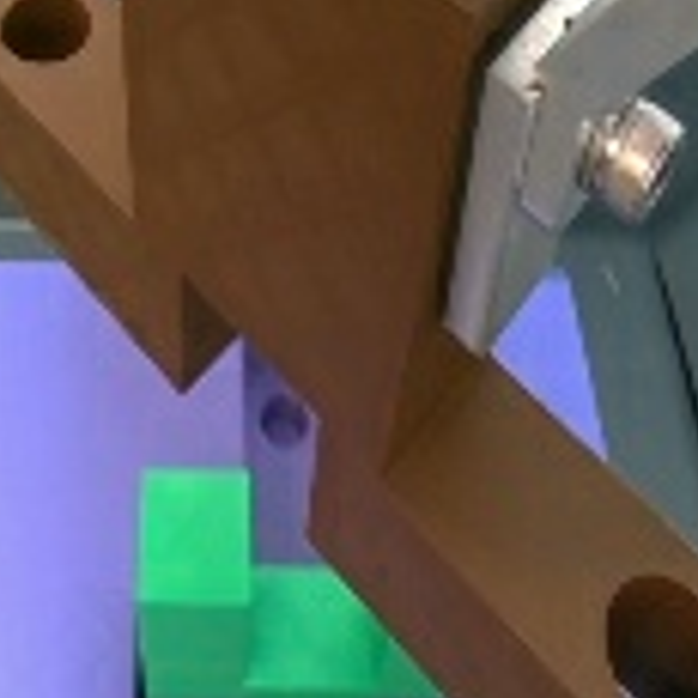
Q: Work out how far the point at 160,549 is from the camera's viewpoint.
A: 0.251 m
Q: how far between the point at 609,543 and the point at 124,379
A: 0.221 m
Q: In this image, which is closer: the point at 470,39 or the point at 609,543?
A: the point at 470,39
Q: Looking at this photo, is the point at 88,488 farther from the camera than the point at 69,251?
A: yep
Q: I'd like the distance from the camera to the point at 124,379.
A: 0.334 m
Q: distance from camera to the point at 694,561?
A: 0.150 m
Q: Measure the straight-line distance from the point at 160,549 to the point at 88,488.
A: 0.073 m
